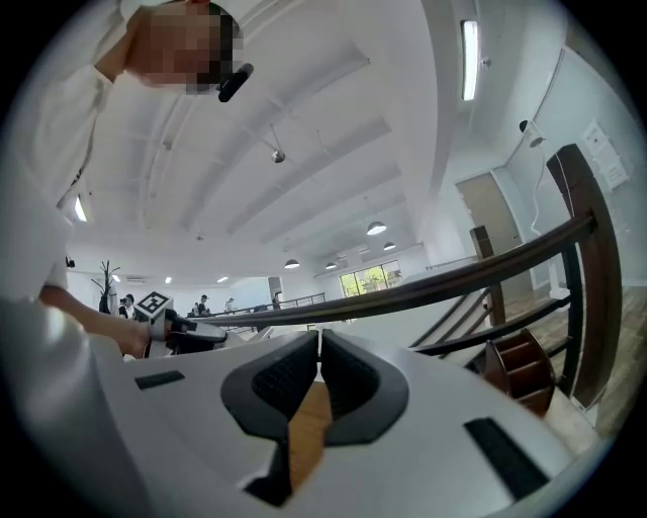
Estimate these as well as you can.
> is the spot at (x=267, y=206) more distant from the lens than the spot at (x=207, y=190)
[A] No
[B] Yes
B
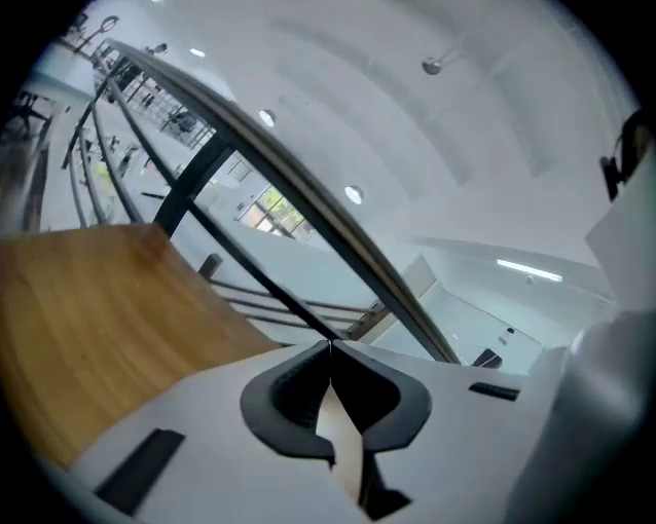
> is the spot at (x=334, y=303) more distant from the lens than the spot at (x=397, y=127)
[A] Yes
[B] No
B
